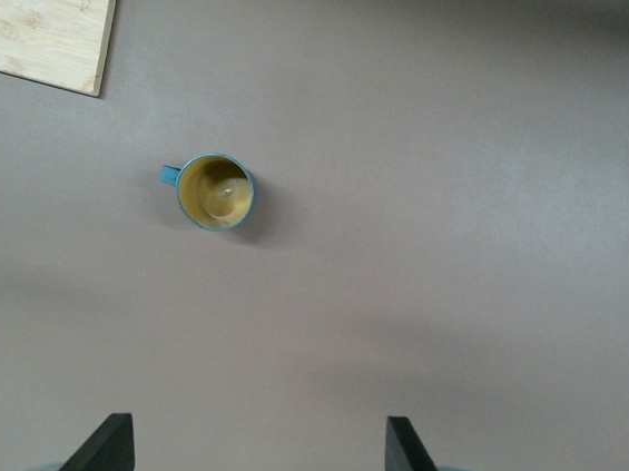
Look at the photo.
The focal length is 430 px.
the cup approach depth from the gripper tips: 16 inches
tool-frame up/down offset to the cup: up by 5 inches
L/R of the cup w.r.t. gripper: left
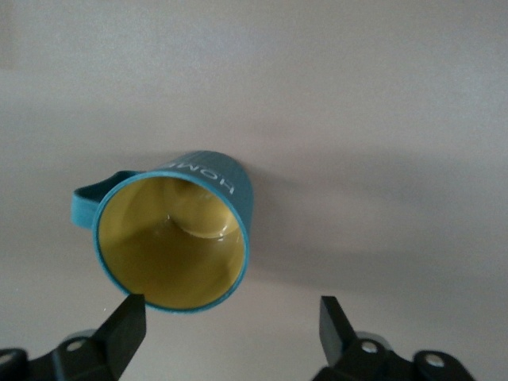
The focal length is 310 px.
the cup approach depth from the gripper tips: 4 inches
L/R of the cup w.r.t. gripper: left
